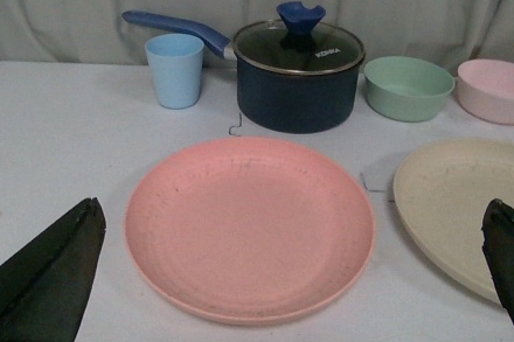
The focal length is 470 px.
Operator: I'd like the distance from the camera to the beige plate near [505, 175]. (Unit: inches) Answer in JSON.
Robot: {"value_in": 20.1}
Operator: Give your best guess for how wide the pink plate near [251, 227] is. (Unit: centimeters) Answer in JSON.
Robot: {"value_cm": 21.8}
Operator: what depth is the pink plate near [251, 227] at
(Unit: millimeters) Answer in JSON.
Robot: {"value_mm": 442}
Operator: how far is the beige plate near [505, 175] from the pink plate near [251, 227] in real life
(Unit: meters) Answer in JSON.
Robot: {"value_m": 0.292}
